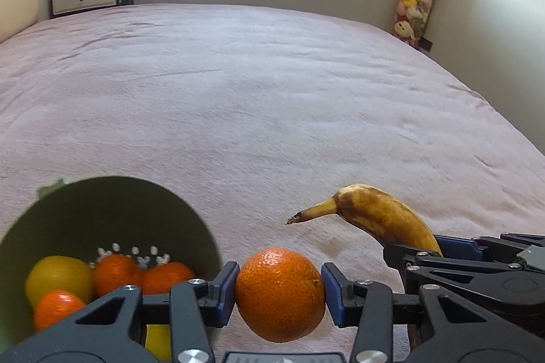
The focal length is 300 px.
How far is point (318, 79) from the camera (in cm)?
65.3
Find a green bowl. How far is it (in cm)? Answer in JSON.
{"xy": [99, 207], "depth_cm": 23.5}
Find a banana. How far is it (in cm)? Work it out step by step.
Pixel: (384, 215)
Endpoints: (365, 232), (376, 187)
Size in pixels = √((376 - 365)² + (232 - 187)²) = 46 px
True size ≈ 3.6 cm
Distance from the camera = focal length · true size / size in pixels = 300 · 3.6 / 46 = 23.5 cm
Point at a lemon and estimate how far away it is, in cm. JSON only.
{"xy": [58, 280], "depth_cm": 18.2}
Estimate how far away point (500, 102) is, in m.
1.522
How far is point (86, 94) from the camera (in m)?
0.483
